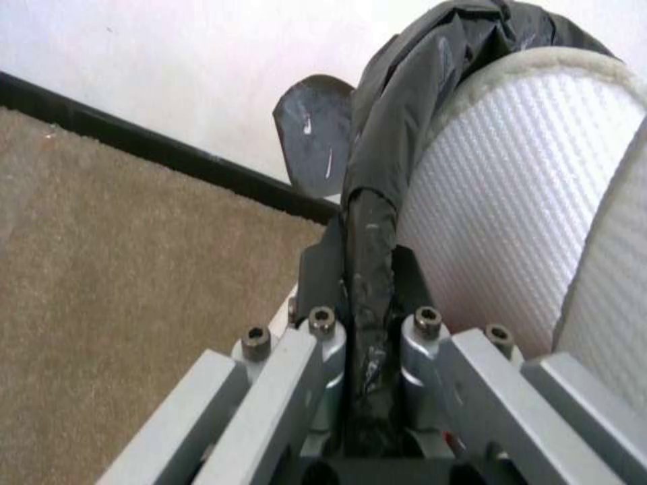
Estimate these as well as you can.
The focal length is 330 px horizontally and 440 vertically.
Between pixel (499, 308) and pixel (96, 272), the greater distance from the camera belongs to pixel (96, 272).
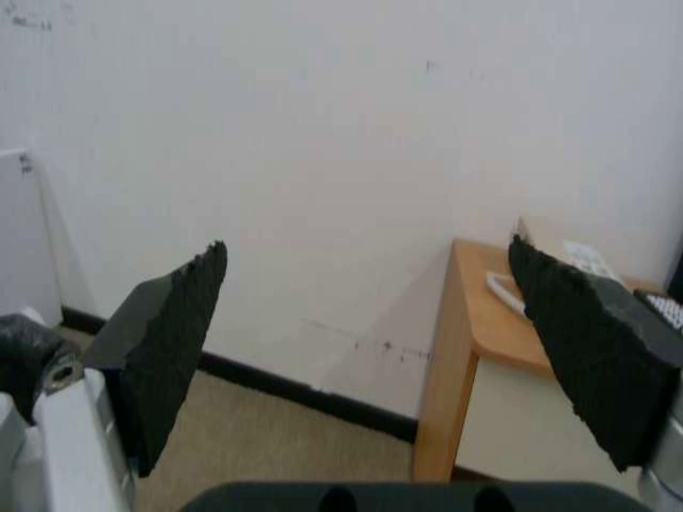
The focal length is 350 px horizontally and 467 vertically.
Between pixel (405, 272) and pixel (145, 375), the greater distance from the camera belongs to pixel (405, 272).
